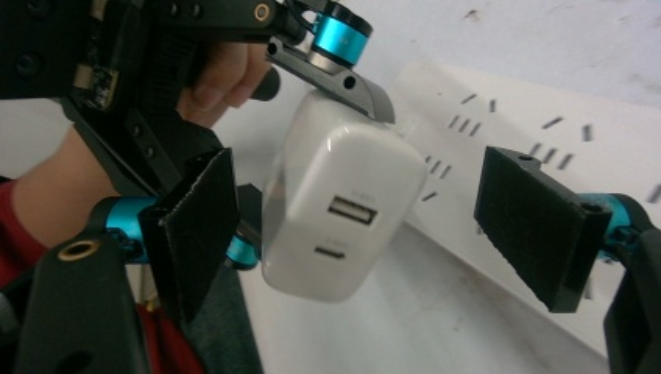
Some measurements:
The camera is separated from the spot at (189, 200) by 8cm.
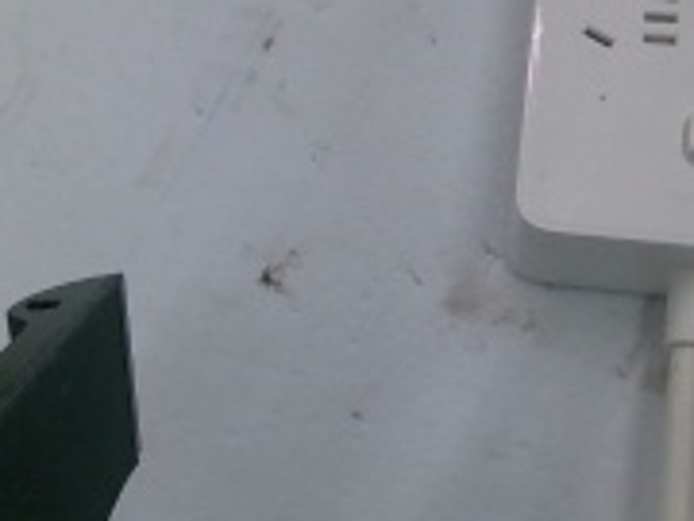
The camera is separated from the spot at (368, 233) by 23cm.
